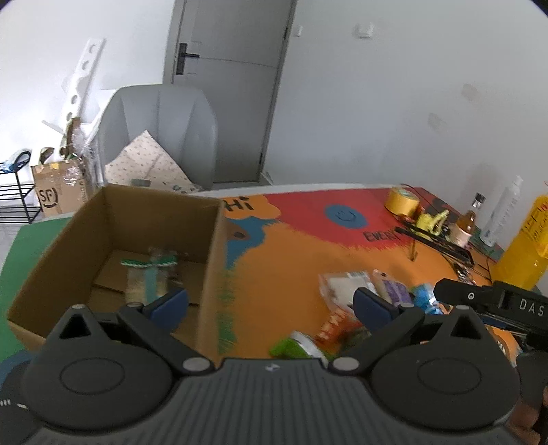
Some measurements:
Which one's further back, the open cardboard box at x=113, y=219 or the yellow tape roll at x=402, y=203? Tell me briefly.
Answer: The yellow tape roll, by depth.
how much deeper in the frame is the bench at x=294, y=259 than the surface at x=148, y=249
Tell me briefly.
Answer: About 70 millimeters further away.
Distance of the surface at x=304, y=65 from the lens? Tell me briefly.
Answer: That's 1437 millimeters.
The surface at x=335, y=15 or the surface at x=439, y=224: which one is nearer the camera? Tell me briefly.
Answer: The surface at x=439, y=224.
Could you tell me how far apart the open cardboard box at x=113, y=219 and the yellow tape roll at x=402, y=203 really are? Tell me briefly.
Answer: The distance is about 580 millimeters.
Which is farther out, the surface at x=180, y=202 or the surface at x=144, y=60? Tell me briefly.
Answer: The surface at x=144, y=60, by depth.
